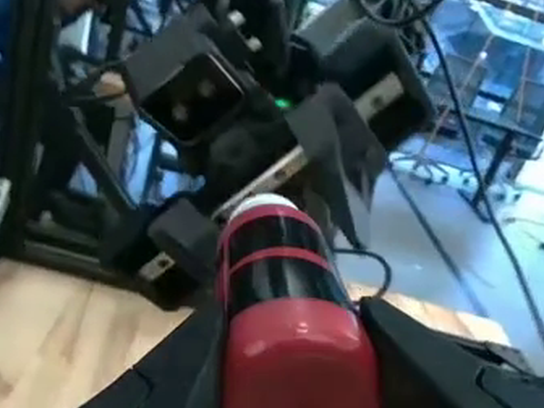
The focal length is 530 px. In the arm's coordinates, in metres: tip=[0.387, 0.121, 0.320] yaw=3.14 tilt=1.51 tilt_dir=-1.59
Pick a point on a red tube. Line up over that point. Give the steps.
Red tube: pixel (289, 340)
Where the gripper would land: (304, 328)
Error right in the image ≈ -0.007 m
Error up in the image ≈ -0.020 m
Image right, in the arm's axes = (cos(yaw), sin(yaw)) = (cos(3.14), sin(3.14)) = (-1.000, 0.002)
Image up, in the arm's axes = (-sin(yaw), cos(yaw)) = (-0.002, -1.000)
Move = error right * image right + error up * image up = -0.007 * (-1.000, 0.002) + (-0.020) * (-0.002, -1.000) = (0.007, 0.020) m
New position = tip + move = (0.387, 0.121) + (0.007, 0.020) = (0.394, 0.141) m
Distance to move = sqrt(0.007^2 + 0.020^2) = 0.021 m
Lined up to begin with (within 0.02 m)? 0.021 >= 0.02, so no
